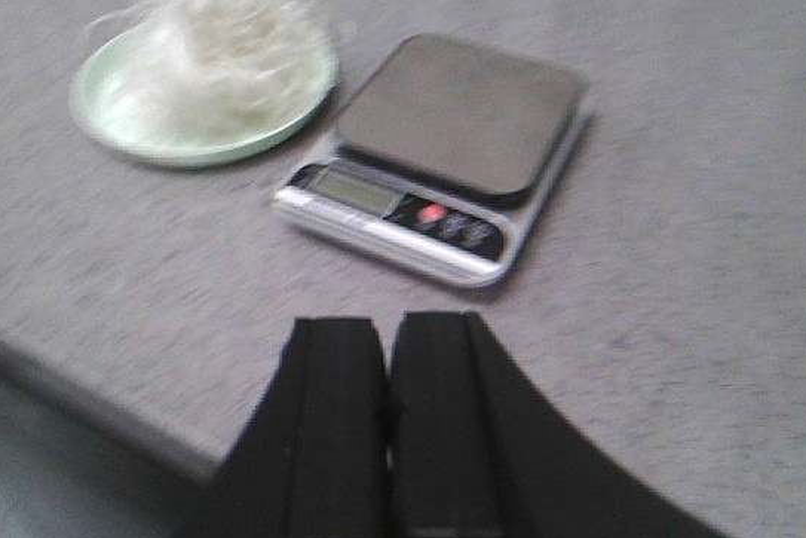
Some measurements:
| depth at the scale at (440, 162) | 44 centimeters |
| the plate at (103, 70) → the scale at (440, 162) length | 28 centimeters |
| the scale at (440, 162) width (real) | 14 centimeters |
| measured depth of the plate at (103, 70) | 55 centimeters |
